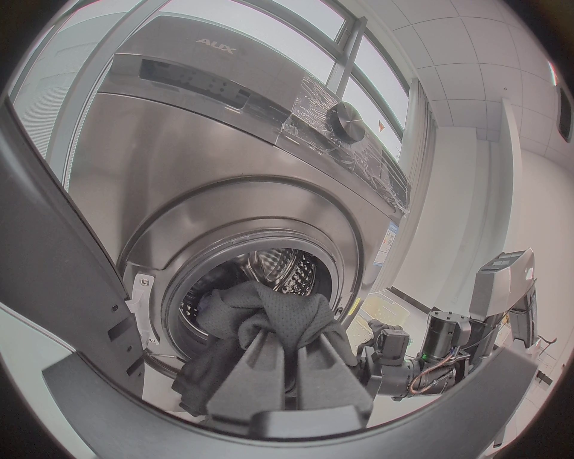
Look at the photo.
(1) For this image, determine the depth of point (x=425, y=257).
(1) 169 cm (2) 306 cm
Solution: 1
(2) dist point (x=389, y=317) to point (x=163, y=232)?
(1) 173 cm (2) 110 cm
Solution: 2
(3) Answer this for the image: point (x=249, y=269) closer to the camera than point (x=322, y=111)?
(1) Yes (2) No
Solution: 2
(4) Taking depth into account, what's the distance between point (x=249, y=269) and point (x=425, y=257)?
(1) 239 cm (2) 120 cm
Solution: 1
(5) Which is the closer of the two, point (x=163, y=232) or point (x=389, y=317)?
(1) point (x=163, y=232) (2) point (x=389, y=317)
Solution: 1
